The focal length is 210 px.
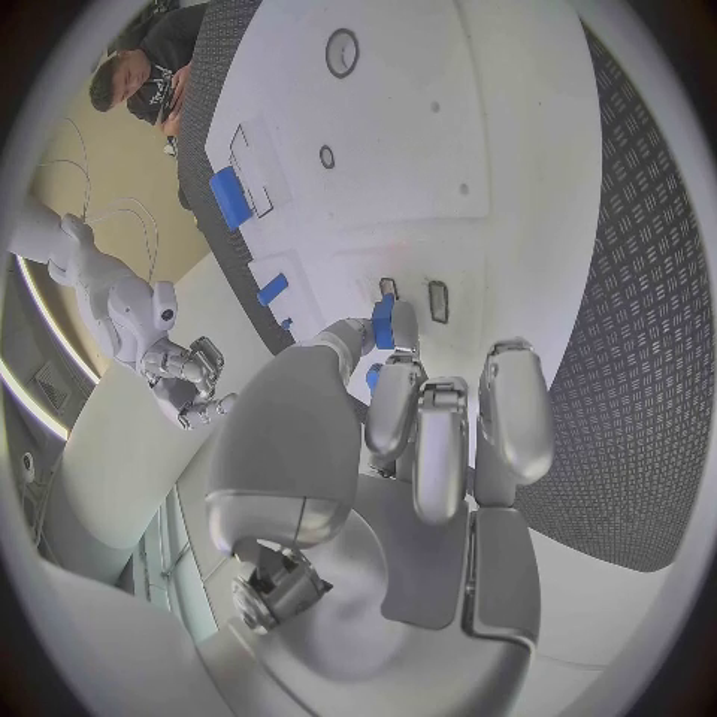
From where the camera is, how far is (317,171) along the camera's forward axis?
109 mm

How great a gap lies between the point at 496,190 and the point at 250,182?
193 millimetres

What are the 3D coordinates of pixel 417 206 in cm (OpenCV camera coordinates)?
(2.7, -6.1, 8.6)

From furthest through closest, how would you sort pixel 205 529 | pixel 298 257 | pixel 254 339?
1. pixel 254 339
2. pixel 205 529
3. pixel 298 257

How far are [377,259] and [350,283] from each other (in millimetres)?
40

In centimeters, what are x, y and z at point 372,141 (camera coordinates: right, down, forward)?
(0.5, -8.8, 7.8)

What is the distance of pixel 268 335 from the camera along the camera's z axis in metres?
0.548

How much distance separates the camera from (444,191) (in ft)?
0.242

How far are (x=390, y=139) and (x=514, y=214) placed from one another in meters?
0.062

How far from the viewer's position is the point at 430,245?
0.099m

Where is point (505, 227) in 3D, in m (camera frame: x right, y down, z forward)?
(0.064, -0.048, 0.069)

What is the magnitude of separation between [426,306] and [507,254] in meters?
0.056

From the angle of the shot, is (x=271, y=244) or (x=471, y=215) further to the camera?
(x=271, y=244)

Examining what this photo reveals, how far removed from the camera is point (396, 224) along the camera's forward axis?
0.106 m

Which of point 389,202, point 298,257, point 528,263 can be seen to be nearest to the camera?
point 528,263

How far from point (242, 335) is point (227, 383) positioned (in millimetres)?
312

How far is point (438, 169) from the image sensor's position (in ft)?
0.227

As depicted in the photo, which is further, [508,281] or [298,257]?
[298,257]

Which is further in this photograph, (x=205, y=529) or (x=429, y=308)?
(x=205, y=529)

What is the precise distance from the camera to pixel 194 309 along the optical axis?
3.351ft

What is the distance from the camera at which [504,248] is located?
0.075 meters

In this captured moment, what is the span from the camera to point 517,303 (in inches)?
3.31

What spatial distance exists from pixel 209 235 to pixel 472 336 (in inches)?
23.39
